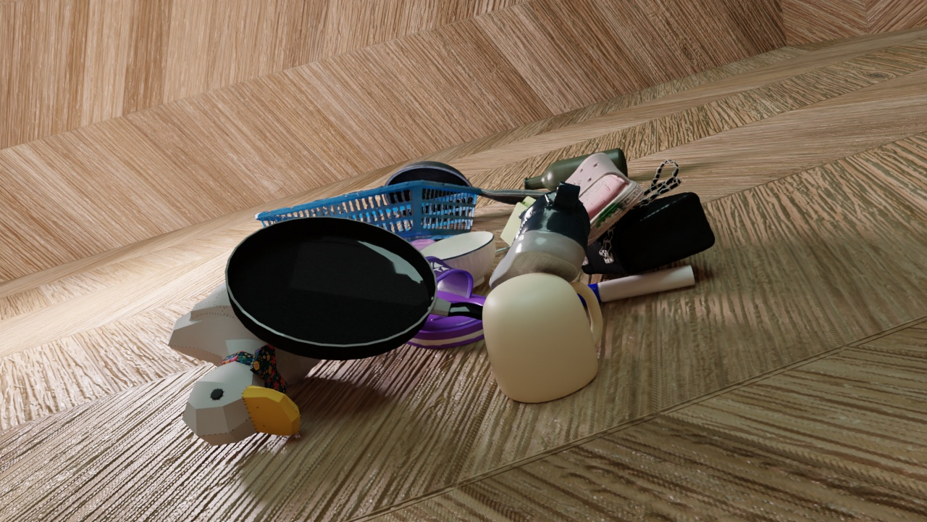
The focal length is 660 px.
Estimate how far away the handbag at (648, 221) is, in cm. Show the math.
Endpoints: (678, 167), (584, 272)
True size ≈ 16.9 cm
Size in pixels = √((678 − 584)² + (272 − 167)²) = 141 px
Depth = focal length × true size / size in pixels = 660 × 16.9 / 141 = 79.1 cm
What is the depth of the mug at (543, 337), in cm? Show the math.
Endpoints: (540, 273), (540, 403)
True size ≈ 12.1 cm
Size in pixels = 403 − 273 = 130 px
Depth = focal length × true size / size in pixels = 660 × 12.1 / 130 = 61.4 cm
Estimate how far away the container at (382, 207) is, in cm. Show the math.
Endpoints: (257, 214), (474, 212)
True size ≈ 40.6 cm
Size in pixels = √((474 − 257)² + (214 − 212)²) = 217 px
Depth = focal length × true size / size in pixels = 660 × 40.6 / 217 = 123.5 cm
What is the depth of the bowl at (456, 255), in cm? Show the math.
Endpoints: (420, 251), (495, 251)
True size ≈ 10.9 cm
Size in pixels = 495 − 420 = 75 px
Depth = focal length × true size / size in pixels = 660 × 10.9 / 75 = 95.9 cm
